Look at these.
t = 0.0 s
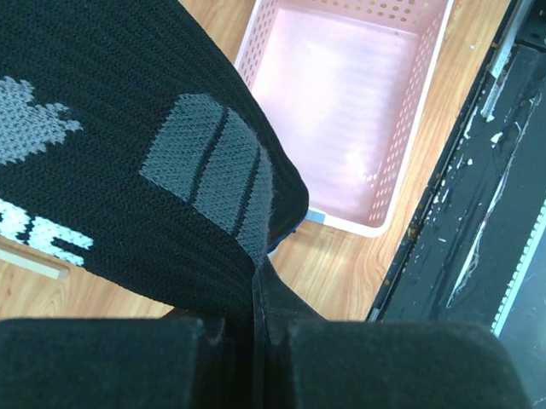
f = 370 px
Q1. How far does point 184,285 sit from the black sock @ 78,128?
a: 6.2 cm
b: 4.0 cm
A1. b: 4.0 cm

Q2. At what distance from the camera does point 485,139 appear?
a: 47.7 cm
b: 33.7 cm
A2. a: 47.7 cm

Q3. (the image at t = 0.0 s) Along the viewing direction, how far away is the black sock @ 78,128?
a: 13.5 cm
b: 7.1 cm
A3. b: 7.1 cm

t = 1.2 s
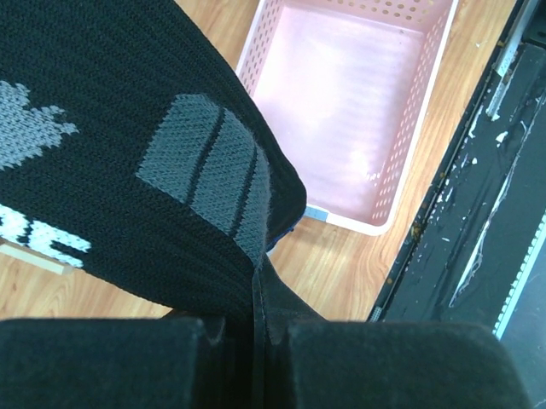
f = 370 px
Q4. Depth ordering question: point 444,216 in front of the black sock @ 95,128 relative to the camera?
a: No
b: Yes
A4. a: No

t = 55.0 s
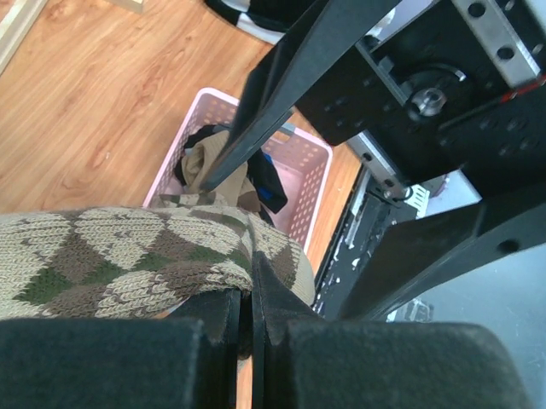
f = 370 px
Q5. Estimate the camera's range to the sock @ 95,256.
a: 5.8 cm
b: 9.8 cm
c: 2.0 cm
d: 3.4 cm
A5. b: 9.8 cm

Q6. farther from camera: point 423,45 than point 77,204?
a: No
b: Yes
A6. a: No

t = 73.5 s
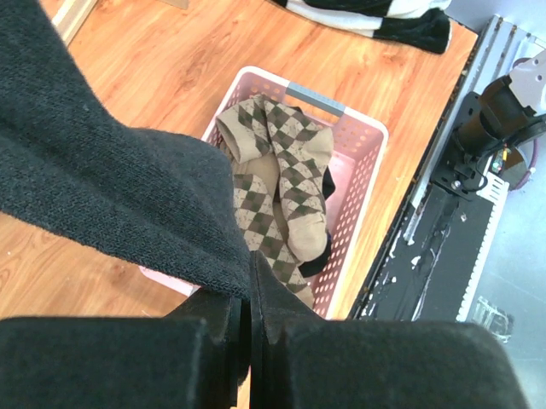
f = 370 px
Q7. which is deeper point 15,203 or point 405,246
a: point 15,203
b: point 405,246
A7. b: point 405,246

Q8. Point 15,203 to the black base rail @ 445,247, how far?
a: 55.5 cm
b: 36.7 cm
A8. a: 55.5 cm

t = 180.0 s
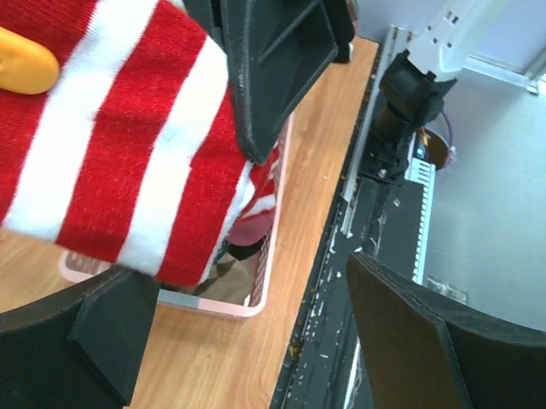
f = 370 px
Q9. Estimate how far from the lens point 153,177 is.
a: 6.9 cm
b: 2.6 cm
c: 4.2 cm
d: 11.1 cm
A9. d: 11.1 cm

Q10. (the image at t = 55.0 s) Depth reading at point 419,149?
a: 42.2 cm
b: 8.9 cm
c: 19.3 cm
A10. c: 19.3 cm

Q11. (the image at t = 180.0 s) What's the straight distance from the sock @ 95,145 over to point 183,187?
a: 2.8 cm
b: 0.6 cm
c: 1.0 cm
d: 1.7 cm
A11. a: 2.8 cm

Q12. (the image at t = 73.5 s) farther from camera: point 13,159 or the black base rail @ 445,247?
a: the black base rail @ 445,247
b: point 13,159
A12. a: the black base rail @ 445,247

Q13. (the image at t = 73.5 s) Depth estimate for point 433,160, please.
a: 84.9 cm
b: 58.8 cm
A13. b: 58.8 cm

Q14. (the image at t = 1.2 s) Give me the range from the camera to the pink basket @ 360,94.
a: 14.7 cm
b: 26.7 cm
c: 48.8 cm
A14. c: 48.8 cm

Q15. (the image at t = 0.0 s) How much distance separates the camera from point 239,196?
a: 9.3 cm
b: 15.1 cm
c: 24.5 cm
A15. a: 9.3 cm

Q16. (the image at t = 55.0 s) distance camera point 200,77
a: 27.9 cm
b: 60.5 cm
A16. b: 60.5 cm

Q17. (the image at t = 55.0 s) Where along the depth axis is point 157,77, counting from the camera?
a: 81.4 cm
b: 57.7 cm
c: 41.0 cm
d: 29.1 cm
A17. b: 57.7 cm

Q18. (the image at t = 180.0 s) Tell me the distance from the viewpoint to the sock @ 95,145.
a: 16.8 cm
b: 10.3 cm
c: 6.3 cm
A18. b: 10.3 cm

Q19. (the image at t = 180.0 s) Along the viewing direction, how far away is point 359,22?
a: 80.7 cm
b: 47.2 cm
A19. a: 80.7 cm

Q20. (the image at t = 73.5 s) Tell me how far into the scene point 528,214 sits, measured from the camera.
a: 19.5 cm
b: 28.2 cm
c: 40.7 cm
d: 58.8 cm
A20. d: 58.8 cm

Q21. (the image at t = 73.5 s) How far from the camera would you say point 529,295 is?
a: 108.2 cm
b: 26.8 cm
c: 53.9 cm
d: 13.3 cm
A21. c: 53.9 cm

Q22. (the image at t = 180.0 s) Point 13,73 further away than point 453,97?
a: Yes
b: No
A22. b: No

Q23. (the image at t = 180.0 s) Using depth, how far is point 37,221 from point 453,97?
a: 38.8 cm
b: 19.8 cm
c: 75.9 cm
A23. c: 75.9 cm

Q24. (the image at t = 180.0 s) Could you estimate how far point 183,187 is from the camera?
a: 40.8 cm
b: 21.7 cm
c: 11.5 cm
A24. c: 11.5 cm

